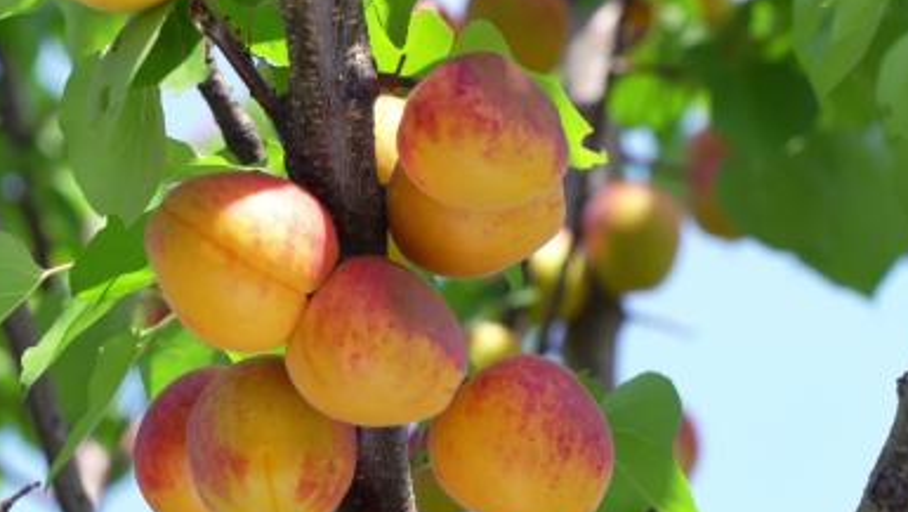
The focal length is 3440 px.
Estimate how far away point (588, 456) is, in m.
0.84
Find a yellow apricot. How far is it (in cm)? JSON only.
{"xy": [241, 256], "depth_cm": 79.1}
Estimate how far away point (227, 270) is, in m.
0.80
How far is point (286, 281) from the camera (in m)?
0.80
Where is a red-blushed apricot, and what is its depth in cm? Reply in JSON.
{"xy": [524, 447], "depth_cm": 82.8}
